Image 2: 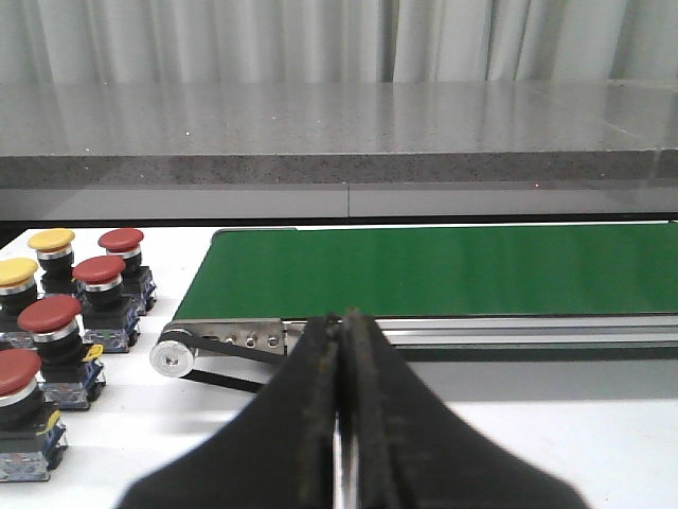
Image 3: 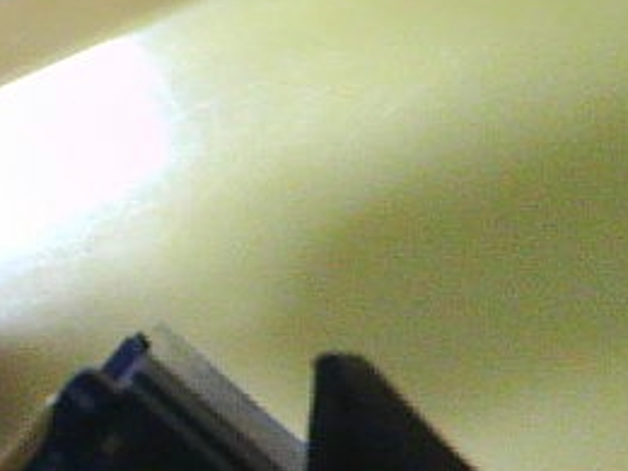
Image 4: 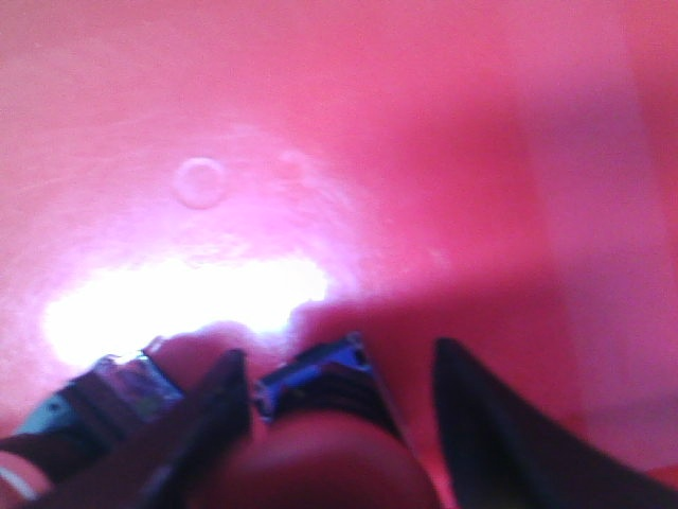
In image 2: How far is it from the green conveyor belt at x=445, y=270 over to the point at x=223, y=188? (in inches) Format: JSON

{"result_in": 13.9}

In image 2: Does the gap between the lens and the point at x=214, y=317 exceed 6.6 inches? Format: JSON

{"result": true}

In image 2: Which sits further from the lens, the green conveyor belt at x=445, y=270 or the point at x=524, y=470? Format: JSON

{"result": "green conveyor belt at x=445, y=270"}

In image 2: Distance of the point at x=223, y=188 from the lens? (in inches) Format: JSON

{"result_in": 26.1}

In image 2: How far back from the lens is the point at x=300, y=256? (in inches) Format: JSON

{"result_in": 17.3}

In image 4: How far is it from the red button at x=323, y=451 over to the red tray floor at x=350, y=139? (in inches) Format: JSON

{"result_in": 3.8}

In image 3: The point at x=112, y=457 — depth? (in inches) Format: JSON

{"result_in": 4.6}

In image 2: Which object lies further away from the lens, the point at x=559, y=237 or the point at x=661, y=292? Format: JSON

{"result": "point at x=559, y=237"}

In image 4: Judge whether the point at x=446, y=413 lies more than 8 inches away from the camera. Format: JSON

{"result": false}

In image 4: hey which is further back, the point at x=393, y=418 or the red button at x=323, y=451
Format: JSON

{"result": "point at x=393, y=418"}

